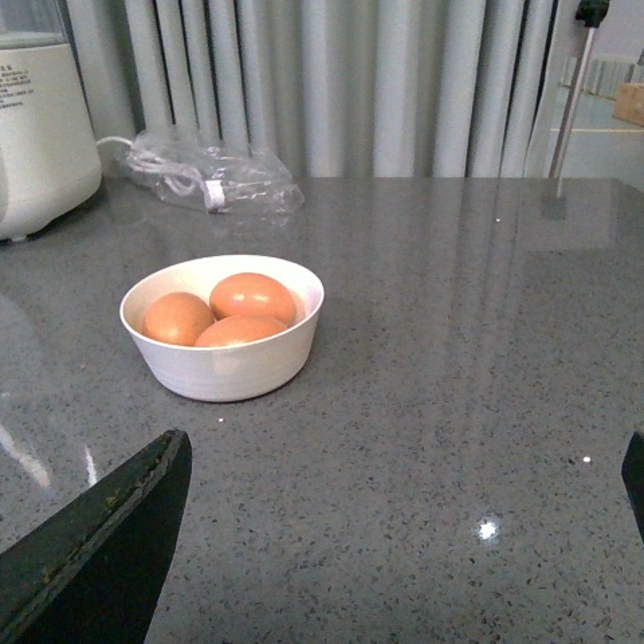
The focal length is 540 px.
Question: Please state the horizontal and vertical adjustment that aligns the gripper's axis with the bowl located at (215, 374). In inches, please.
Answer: Go 3 inches left and 4 inches down.

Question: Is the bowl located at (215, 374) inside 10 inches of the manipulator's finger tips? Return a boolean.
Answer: True

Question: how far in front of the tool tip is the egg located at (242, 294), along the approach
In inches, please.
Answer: About 9 inches along the axis.

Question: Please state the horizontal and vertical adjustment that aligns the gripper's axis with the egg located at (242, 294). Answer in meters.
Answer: Shift 0.08 meters left and 0.08 meters down.

